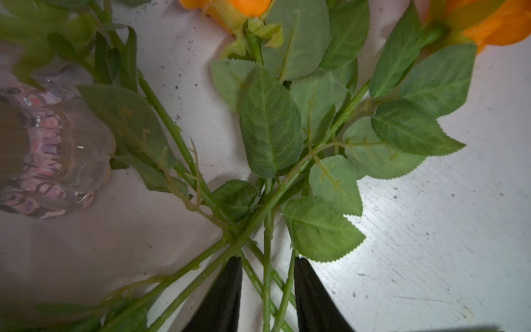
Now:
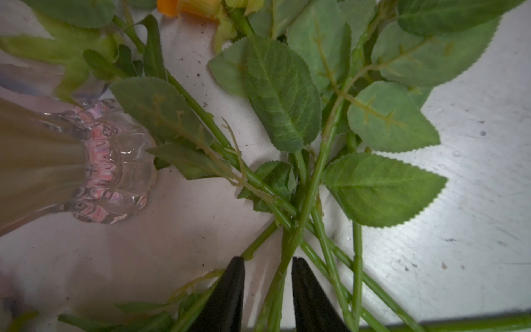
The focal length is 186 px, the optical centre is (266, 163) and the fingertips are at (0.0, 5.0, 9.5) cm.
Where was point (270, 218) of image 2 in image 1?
[219, 235]
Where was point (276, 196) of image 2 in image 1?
[228, 220]
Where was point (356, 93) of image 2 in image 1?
[323, 157]
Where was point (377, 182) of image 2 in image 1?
[322, 225]
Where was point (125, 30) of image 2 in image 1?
[101, 18]
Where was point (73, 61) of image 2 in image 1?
[35, 42]
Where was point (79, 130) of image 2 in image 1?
[24, 117]
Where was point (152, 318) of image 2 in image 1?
[76, 322]
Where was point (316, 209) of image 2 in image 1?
[267, 231]
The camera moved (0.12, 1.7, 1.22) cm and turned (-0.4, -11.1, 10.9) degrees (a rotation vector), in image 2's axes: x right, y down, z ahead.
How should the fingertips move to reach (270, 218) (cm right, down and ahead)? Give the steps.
Same point in image 1: (219, 235)
Lens distortion: small
Without the rotation = (219, 235) rotated by (0.4, 11.1, -10.9) degrees = (270, 236)
Shift in y = 236 − 218 = 18 px
Pixels from centre = 236 − 163 = 73 px
Depth = (focal length × move down − pixels from centre × move ahead) / shift = (186 × 1.7 − 73 × 1.22) / 18 = (316.2 − 89.06) / 18 = 227.14 / 18 = 12.6 cm
Right of the camera ≈ 0.3 cm
Down from the camera ≈ 3.5 cm
From the fingertips = (right, down, depth) − fingertips = (0.3, 3.5, 12.6) − (0.0, 5.0, 9.5) = (0.3, -1.5, 3.1) cm
Between the fingers? no
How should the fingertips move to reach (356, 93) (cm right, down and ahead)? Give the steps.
Same point in image 1: (323, 157)
Lens distortion: small, but non-square pixels can throw off triangulation
Estimated depth ≈ 9.5 cm
Right of the camera ≈ 4.6 cm
Down from the camera ≈ -3.3 cm
From the fingertips = (right, down, depth) − fingertips = (4.6, -3.3, 9.5) − (0.0, 5.0, 9.5) = (4.6, -8.3, 0.0) cm
Between the fingers? no
